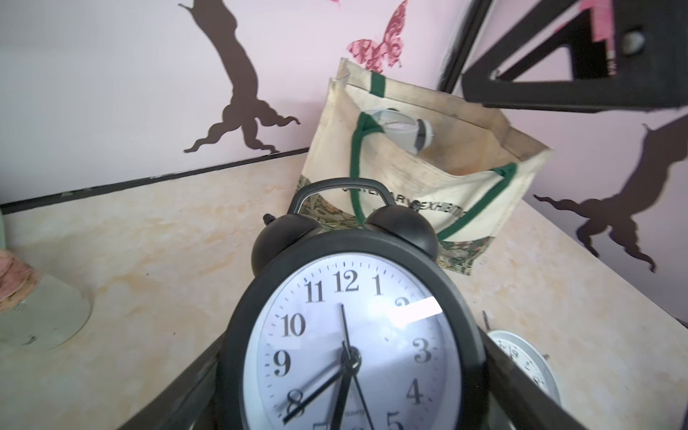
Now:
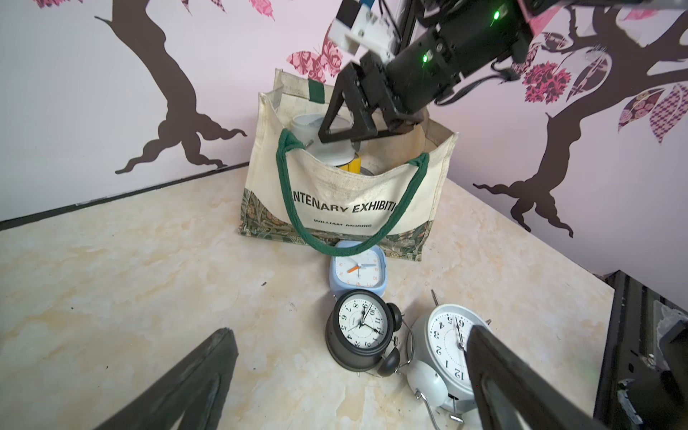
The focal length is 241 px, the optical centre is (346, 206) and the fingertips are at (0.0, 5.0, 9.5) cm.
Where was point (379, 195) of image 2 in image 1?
[449, 197]
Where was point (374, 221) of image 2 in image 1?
[435, 223]
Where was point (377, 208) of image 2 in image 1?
[443, 209]
